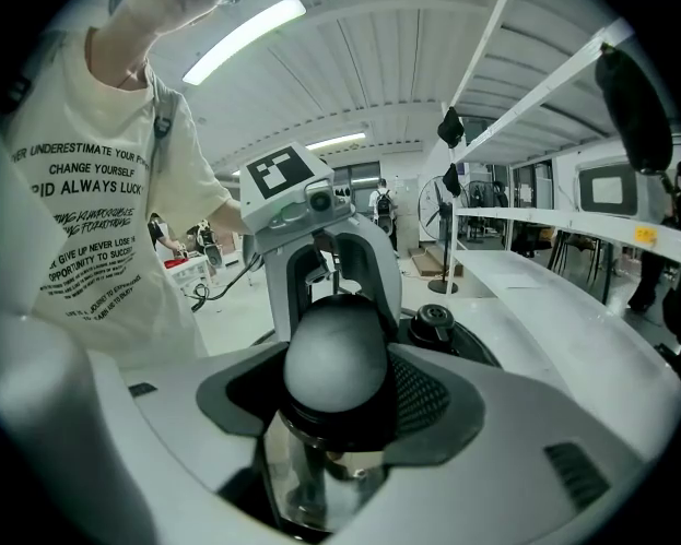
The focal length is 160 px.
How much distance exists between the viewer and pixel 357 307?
0.106m

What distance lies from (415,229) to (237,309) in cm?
409.8

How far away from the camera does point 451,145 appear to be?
98.1 cm

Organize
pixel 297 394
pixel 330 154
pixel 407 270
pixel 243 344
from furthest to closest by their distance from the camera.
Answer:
pixel 330 154 → pixel 407 270 → pixel 243 344 → pixel 297 394

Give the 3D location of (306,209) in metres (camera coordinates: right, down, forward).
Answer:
(-0.030, -0.056, 0.139)

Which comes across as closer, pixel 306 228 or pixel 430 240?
pixel 306 228

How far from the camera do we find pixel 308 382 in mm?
70

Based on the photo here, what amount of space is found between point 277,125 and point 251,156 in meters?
1.200

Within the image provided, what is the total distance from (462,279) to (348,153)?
4.231m

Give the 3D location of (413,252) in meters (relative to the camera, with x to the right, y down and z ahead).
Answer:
(1.672, -0.441, 3.583)

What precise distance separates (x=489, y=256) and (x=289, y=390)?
1.617 m

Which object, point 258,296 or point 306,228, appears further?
point 258,296

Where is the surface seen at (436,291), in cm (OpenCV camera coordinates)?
(123.7, 24.7, 196.0)

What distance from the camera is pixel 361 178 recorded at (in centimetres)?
422.7

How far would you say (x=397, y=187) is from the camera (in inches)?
146.40

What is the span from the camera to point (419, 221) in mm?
3760

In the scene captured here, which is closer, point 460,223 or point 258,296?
point 258,296

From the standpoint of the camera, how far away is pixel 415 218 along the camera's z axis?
3769 mm

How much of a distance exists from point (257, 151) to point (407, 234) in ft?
13.479

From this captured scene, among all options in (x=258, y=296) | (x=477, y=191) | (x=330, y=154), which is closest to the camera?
(x=258, y=296)

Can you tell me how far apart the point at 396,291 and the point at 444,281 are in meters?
2.386

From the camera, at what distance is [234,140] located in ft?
8.179

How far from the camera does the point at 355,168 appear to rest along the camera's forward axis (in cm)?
418.0
